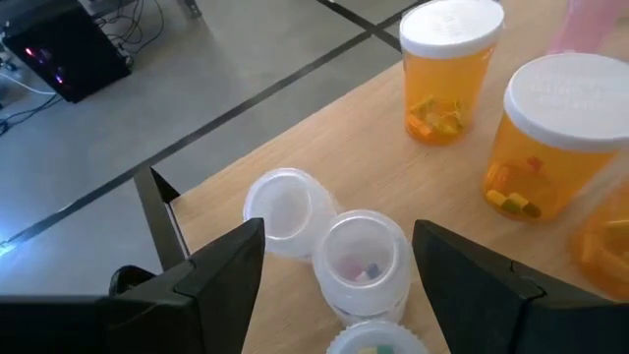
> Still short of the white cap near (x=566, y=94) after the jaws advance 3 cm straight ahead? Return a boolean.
False
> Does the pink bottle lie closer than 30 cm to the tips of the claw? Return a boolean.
True
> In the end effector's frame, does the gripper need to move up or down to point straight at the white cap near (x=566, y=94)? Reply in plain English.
To aim directly at the white cap near (x=566, y=94), the end effector must shift, in its own frame, up.
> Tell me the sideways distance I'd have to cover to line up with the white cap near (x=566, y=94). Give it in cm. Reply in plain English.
The TCP must translate sideways to align with the white cap near (x=566, y=94), by 7.8 cm to the right.
